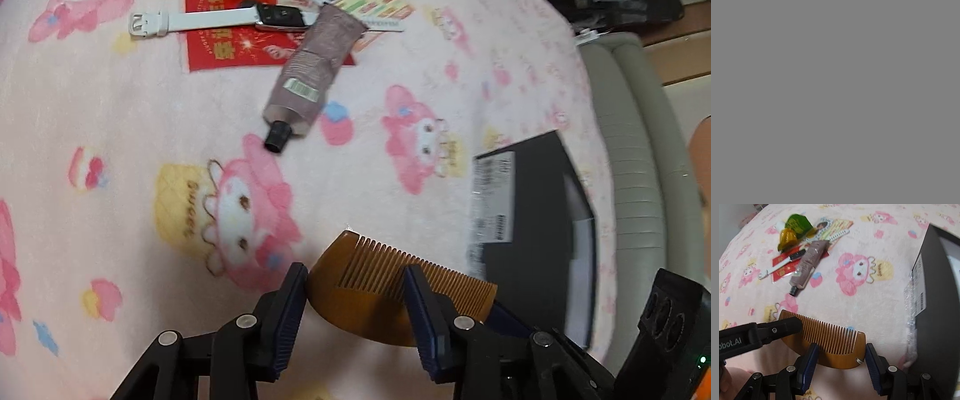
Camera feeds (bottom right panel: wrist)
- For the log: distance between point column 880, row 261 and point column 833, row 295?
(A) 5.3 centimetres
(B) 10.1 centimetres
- B
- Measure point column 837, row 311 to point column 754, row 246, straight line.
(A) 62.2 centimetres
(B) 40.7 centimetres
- B
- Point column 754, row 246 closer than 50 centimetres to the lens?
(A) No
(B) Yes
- B
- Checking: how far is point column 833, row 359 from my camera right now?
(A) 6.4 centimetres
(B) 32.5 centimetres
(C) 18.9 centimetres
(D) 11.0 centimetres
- D
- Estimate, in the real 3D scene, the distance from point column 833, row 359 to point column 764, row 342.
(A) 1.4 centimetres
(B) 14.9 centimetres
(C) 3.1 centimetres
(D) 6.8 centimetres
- D
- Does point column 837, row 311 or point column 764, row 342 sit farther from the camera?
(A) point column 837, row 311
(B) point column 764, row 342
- A
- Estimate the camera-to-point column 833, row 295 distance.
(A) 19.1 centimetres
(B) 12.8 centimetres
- A
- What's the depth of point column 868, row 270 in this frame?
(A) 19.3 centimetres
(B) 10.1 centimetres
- A
